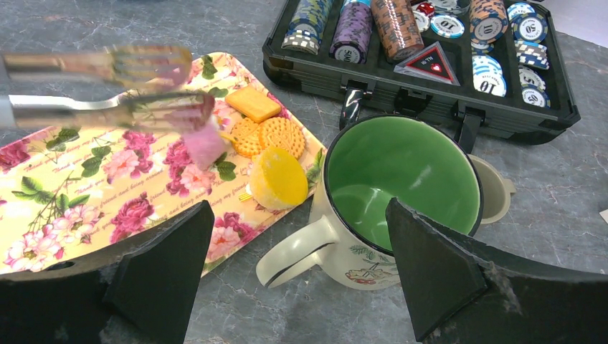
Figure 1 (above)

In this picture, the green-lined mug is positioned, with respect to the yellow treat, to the right.
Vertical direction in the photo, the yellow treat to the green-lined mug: down.
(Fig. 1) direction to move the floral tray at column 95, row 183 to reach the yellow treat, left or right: right
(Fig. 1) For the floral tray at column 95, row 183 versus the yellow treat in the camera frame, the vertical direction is down.
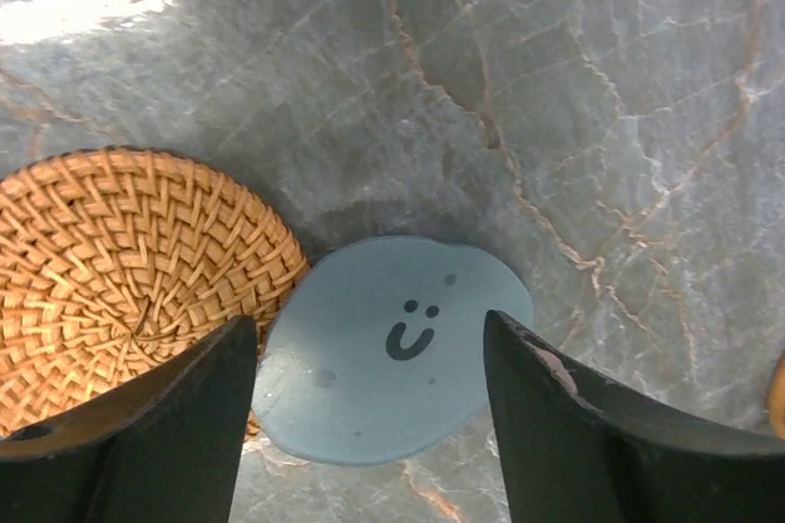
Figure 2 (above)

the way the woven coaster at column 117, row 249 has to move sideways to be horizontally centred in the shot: right.
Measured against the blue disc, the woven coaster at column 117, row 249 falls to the left in the image.
